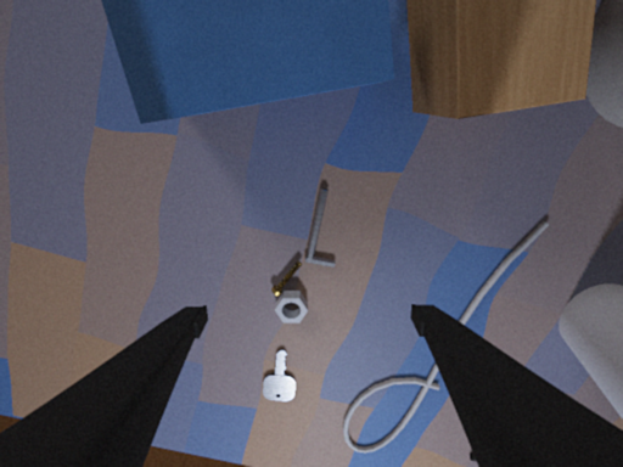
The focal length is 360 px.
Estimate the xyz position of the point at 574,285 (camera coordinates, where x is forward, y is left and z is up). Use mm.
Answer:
(247, -181, -35)

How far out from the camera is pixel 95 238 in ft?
0.775

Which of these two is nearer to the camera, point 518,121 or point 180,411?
point 518,121

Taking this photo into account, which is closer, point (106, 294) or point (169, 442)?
point (106, 294)

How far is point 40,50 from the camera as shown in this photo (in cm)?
19.7

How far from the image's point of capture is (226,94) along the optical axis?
0.149m

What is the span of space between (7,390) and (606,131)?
1.493ft

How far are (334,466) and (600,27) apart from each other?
13.99 inches

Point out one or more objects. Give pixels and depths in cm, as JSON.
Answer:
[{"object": "nut", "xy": [291, 314], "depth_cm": 25.1}, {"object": "bolt", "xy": [285, 279], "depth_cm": 24.0}, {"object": "block", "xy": [246, 51], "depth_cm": 14.3}, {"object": "hex key", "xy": [316, 231], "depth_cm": 22.9}]

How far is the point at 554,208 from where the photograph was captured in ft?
0.747

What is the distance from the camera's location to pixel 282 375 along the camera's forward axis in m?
0.272

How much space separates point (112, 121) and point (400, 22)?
17.1 centimetres

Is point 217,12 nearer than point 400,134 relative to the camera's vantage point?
Yes

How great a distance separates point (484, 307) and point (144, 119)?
0.786 ft

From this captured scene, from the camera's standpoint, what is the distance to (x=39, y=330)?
0.262 metres

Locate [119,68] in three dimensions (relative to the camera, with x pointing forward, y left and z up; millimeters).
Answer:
(200, 106, 92)

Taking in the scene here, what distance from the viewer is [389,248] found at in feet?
0.780

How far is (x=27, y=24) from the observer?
0.193 m
